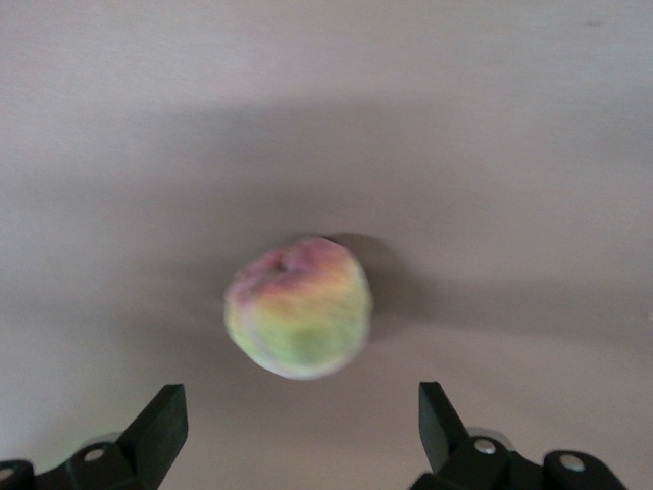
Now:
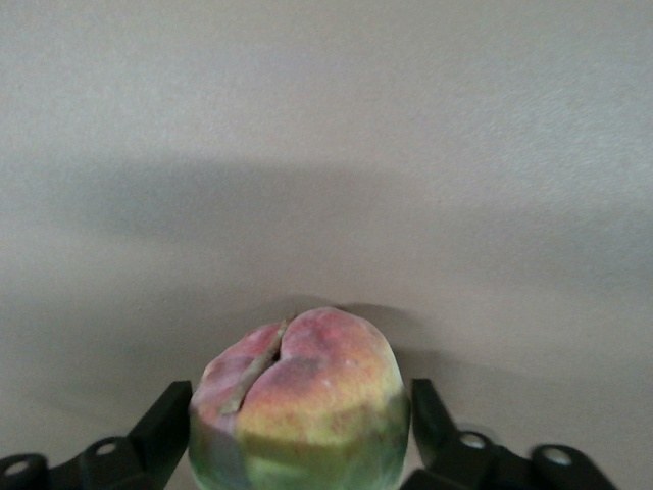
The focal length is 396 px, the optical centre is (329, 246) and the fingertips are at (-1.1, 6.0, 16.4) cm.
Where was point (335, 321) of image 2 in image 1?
[320, 247]
